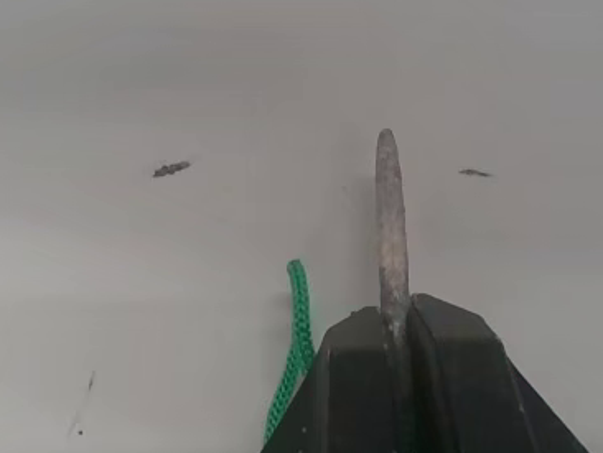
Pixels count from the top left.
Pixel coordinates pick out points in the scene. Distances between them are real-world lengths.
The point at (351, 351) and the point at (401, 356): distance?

I get 12 mm.

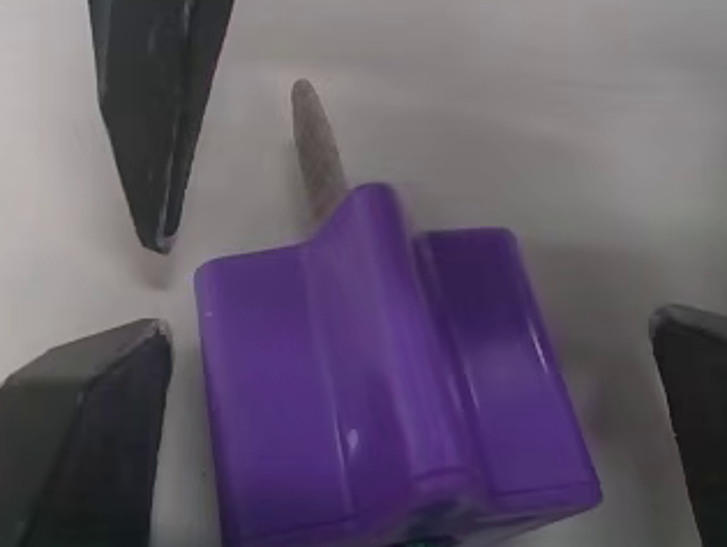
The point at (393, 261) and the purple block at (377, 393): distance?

I get 12 mm.

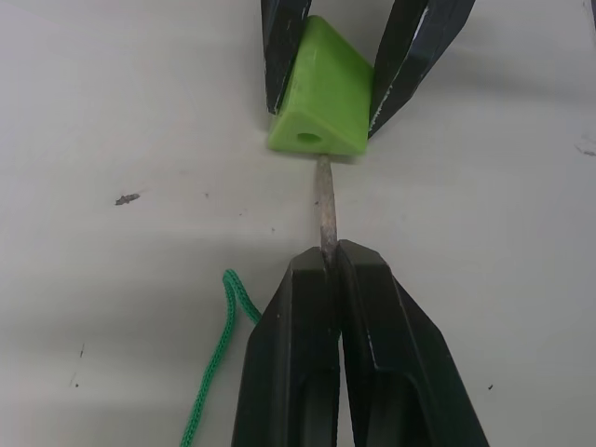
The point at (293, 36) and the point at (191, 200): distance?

I get 55 mm.

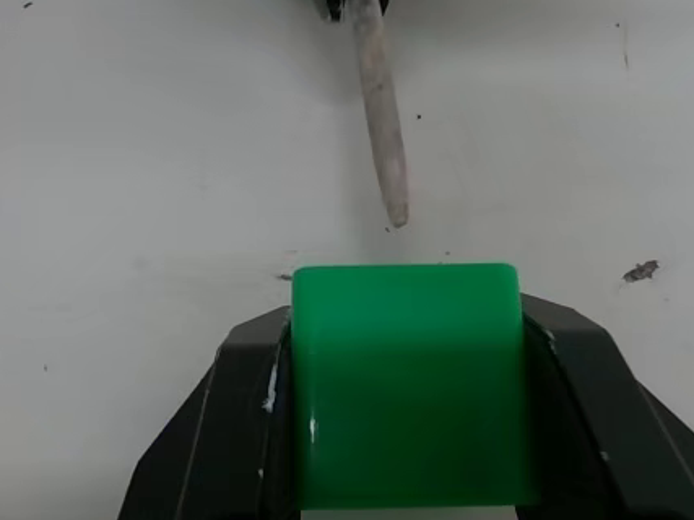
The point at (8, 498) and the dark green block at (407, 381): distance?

I get 60 mm.

